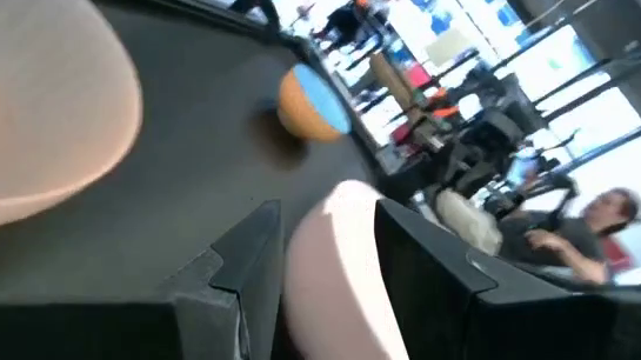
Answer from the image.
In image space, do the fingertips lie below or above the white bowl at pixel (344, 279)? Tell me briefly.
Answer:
The fingertips appear above the white bowl at pixel (344, 279) in the photo.
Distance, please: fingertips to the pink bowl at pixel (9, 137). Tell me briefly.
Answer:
It's 7.7 in.
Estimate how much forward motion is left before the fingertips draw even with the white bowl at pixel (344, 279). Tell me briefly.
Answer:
Approx. 3.4 in.
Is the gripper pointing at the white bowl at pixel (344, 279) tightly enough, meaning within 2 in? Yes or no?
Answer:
no
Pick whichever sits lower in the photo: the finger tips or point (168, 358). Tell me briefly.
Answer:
In the photo, point (168, 358) appears lower than the finger tips.
